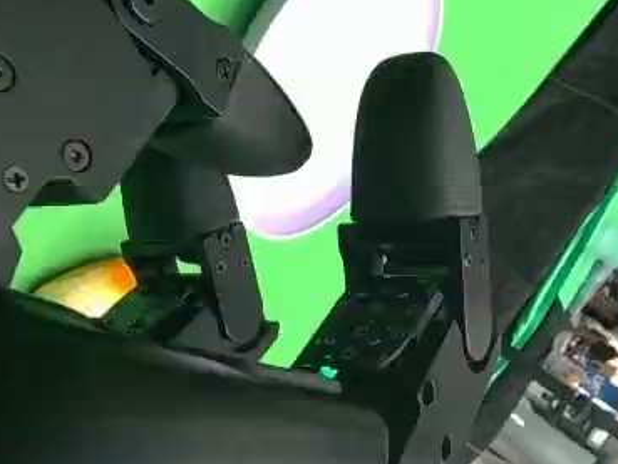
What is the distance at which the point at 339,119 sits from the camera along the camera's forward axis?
1.461ft

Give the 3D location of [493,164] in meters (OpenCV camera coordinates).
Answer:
(0.296, -0.108, 1.030)

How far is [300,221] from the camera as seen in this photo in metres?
0.445

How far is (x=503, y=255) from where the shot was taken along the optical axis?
3.263 feet

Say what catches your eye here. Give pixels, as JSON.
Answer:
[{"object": "plate", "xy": [359, 24]}]

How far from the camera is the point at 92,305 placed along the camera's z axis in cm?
33.7

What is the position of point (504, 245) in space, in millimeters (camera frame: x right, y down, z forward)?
(305, 21, 994)

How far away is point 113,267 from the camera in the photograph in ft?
1.147

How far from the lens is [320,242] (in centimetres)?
54.7

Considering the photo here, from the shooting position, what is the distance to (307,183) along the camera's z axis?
448 mm

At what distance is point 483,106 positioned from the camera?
67.8cm
